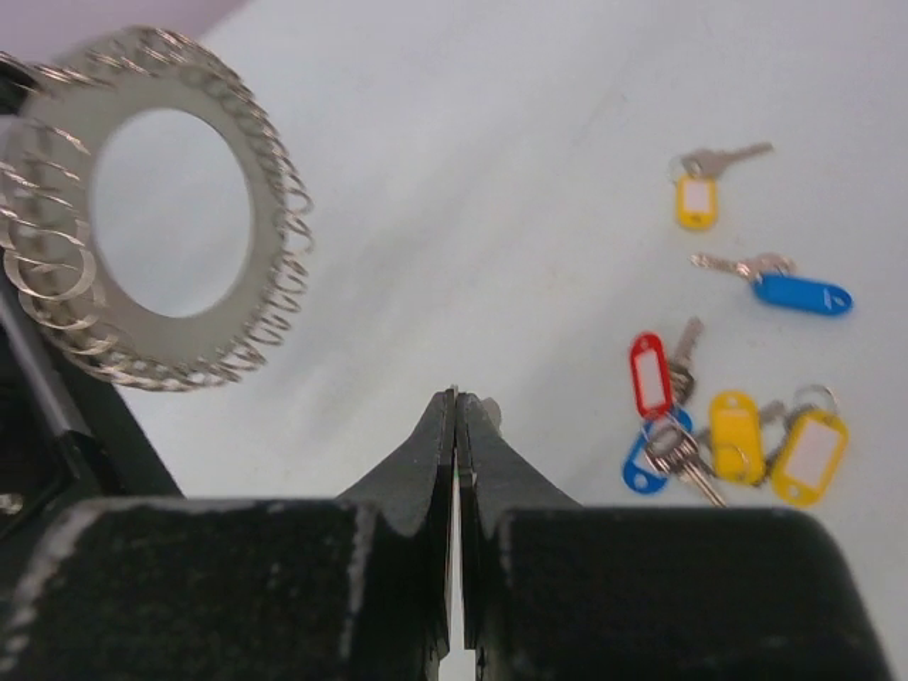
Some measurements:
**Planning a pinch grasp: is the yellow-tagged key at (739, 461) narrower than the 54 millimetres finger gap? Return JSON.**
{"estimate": true}

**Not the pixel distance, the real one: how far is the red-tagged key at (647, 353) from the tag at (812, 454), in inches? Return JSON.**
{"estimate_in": 3.5}

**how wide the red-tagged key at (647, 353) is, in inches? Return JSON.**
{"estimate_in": 0.8}

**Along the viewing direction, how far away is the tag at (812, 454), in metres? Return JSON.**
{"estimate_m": 0.255}

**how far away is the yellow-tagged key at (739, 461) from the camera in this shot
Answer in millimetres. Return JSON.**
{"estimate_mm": 261}

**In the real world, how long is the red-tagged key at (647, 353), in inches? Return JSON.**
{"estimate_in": 1.9}

